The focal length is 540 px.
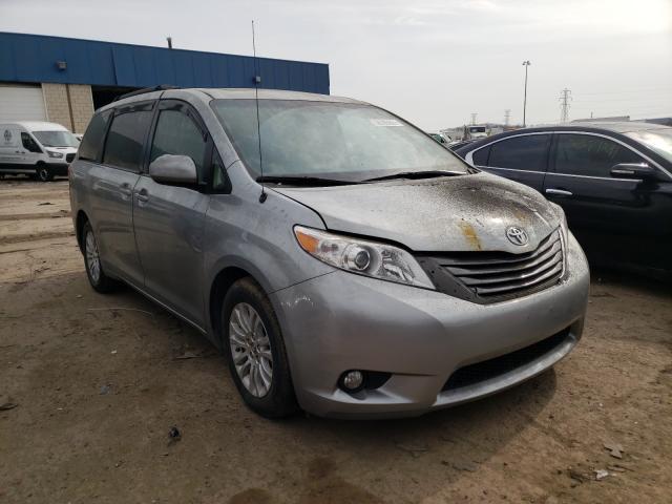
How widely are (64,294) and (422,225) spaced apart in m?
4.08

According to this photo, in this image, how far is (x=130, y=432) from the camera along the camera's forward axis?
276cm

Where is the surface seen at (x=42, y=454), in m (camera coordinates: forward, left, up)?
(2.60, 1.41, -0.97)

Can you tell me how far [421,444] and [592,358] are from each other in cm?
151

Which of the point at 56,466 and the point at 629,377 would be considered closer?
the point at 56,466

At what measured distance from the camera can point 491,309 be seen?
92.4 inches

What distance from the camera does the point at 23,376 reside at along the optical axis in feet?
11.4

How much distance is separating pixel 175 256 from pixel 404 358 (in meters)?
1.74

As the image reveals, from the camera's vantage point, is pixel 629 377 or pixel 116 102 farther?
pixel 116 102

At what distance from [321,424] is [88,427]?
122cm

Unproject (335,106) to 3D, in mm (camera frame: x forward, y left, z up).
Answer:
(3746, 4, 1008)

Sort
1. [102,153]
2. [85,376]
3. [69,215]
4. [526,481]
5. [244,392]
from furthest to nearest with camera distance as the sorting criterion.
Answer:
[69,215] > [102,153] > [85,376] > [244,392] > [526,481]

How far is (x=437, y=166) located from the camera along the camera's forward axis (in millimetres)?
3514

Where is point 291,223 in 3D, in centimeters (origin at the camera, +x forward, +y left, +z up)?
(250, 21, 13)

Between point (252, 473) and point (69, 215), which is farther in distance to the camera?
point (69, 215)

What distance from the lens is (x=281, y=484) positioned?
2314 mm

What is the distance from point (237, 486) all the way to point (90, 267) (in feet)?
11.7

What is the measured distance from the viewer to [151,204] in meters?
3.62

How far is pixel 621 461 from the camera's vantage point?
2.39 metres

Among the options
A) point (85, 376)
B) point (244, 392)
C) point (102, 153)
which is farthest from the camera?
point (102, 153)

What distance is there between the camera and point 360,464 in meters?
2.43

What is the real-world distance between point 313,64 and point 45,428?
109ft

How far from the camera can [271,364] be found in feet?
8.76
